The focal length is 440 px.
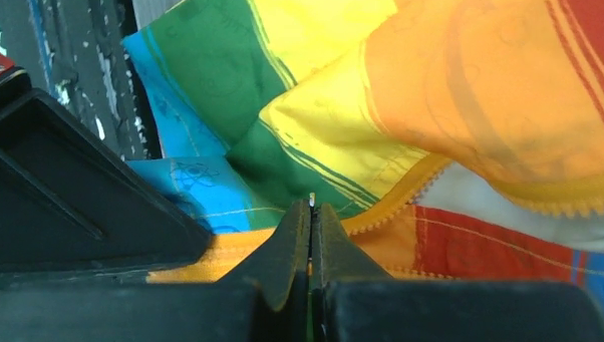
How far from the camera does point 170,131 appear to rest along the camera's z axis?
0.785ft

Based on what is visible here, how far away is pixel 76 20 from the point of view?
9.94 inches

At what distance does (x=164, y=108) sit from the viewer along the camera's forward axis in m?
0.234

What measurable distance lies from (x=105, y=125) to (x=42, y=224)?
0.128 m

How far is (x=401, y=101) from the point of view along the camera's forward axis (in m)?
0.132

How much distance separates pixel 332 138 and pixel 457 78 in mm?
57

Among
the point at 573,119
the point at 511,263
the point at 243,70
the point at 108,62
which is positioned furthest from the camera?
the point at 108,62

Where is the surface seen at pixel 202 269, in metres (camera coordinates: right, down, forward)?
(-0.036, 0.036, 0.160)

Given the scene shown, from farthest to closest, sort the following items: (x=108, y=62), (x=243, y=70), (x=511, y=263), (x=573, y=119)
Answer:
(x=108, y=62)
(x=243, y=70)
(x=511, y=263)
(x=573, y=119)

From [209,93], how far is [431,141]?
4.54 inches

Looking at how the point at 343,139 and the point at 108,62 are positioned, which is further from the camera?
the point at 108,62

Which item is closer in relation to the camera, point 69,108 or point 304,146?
point 304,146

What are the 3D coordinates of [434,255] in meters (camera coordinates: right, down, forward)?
(0.053, 0.034, 0.172)

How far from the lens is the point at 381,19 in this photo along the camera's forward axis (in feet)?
0.511

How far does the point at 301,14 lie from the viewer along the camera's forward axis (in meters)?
0.172

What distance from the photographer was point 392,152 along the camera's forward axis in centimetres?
15.8

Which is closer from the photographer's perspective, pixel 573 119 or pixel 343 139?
pixel 573 119

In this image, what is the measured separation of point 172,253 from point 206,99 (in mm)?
82

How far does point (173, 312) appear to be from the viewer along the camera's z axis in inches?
1.31

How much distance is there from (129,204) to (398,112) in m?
0.098

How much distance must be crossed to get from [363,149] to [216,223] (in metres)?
0.061

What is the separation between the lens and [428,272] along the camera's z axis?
0.173 metres

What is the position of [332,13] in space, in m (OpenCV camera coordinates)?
(0.012, -0.061, 0.165)
